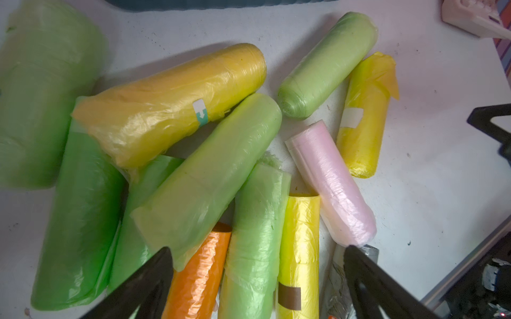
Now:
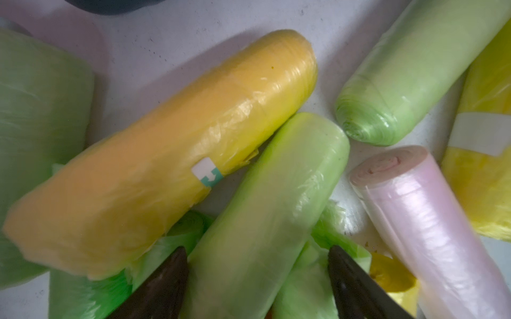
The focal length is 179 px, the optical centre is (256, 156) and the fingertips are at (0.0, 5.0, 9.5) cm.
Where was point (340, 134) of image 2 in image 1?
[277, 105]
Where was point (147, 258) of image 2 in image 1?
[148, 170]
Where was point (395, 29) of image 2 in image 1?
[308, 55]
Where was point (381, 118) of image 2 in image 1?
[300, 100]
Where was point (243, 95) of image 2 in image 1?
[225, 69]
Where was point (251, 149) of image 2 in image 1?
[226, 106]
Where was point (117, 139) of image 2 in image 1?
[142, 80]
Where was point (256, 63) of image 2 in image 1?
[232, 55]
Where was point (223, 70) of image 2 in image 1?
[213, 55]
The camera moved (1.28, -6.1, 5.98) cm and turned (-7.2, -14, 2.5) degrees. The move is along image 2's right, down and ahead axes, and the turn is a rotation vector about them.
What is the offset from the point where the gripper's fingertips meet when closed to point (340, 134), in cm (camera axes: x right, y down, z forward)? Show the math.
In image 1: (277, 105)
Lens distortion: small
Corrected for the turn = (277, 105) rotated by (7.2, 14, -2.5) degrees = (323, 73)
Parallax in y = 73 − 134 = -61 px
Pixels from centre = 73 − 156 = -83 px
Depth = (focal length × move down − pixels from centre × move ahead) / parallax = (179 × (-6.1) − (-83) × 5.98) / (-61) = (-1091.9 − (-496.34)) / (-61) = -595.56 / (-61) = 9.8 cm
Right of the camera = (x − centre x) × depth / focal length = (340 − 256) × 9.8 / 179 = 4.6 cm
Down from the camera = (y − centre y) × depth / focal length = (134 − 156) × 9.8 / 179 = -1.2 cm
Offset = (right, down, depth) − fingertips = (4.6, -1.2, 9.8) − (0.0, 5.0, 9.5) = (4.6, -6.2, 0.3) cm
Is that point where the fingertips would close? no
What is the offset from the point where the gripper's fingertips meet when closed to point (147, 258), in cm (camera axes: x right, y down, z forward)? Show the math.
In image 1: (148, 170)
Lens distortion: small
Corrected for the turn = (148, 170) rotated by (7.2, 14, -2.5) degrees = (201, 150)
Parallax in y = 150 − 258 = -108 px
Pixels from centre = 150 − 156 = -6 px
Depth = (focal length × move down − pixels from centre × move ahead) / parallax = (179 × (-6.1) − (-6) × 5.98) / (-108) = (-1091.9 − (-35.88)) / (-108) = -1056.02 / (-108) = 9.8 cm
Right of the camera ≈ -5.9 cm
Down from the camera ≈ 5.2 cm
Offset = (right, down, depth) − fingertips = (-5.9, 5.2, 9.8) − (0.0, 5.0, 9.5) = (-5.9, 0.2, 0.3) cm
Is that point where the fingertips would close? no
